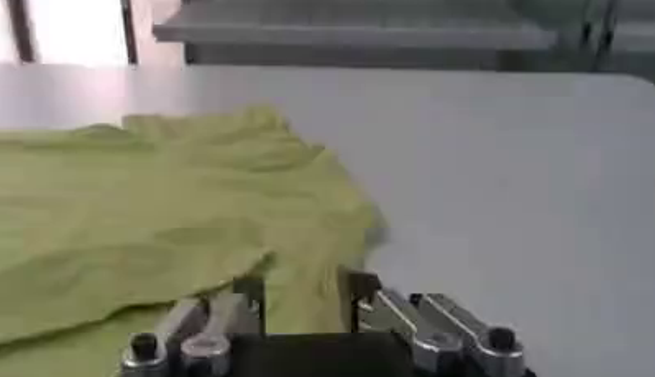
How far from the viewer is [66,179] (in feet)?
1.36

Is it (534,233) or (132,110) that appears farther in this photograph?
(132,110)

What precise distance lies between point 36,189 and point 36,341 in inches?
6.84

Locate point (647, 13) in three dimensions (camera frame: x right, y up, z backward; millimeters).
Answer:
(861, 472, -1502)

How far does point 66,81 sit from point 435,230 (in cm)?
50.3

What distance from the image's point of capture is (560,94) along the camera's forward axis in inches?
24.91

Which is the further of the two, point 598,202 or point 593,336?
point 598,202

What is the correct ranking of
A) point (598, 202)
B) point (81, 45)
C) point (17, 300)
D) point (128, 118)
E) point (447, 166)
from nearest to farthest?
1. point (17, 300)
2. point (598, 202)
3. point (447, 166)
4. point (128, 118)
5. point (81, 45)

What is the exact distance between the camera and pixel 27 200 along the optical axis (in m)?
0.38

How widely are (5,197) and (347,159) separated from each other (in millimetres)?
267

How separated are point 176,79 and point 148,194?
0.30m

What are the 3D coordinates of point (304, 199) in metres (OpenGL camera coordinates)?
(-0.018, -0.008, -0.397)

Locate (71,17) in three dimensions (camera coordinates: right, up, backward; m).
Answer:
(-0.893, 0.596, -1.814)

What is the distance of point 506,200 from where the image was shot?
1.343 ft

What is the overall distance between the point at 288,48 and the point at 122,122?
1104mm

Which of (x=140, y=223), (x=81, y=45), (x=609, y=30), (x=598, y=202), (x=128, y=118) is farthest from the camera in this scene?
(x=81, y=45)

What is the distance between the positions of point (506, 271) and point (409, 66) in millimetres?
1315

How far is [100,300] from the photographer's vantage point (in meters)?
0.29

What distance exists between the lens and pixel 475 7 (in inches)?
55.27

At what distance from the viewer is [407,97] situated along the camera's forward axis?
2.004ft

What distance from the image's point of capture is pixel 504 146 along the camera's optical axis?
1.625ft

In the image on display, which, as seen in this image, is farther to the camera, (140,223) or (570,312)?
(140,223)

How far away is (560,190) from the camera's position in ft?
1.39
